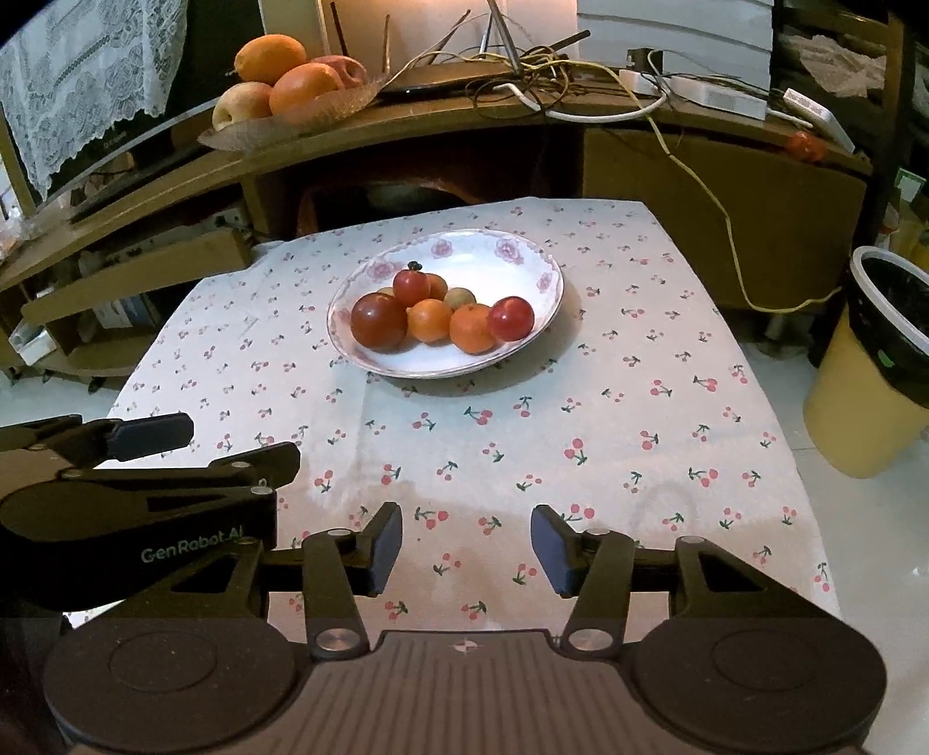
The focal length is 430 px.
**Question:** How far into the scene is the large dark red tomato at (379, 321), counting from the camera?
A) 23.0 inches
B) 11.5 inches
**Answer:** B)

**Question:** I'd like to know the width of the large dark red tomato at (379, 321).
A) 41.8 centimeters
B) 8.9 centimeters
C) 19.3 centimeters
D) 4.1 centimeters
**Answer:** D)

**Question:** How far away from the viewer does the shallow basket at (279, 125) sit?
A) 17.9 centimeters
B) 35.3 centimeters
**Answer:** B)

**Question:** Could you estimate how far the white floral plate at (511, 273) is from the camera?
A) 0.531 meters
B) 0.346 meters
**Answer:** B)

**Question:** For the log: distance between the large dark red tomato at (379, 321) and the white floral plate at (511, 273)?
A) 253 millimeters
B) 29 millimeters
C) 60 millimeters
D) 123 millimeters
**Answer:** D)

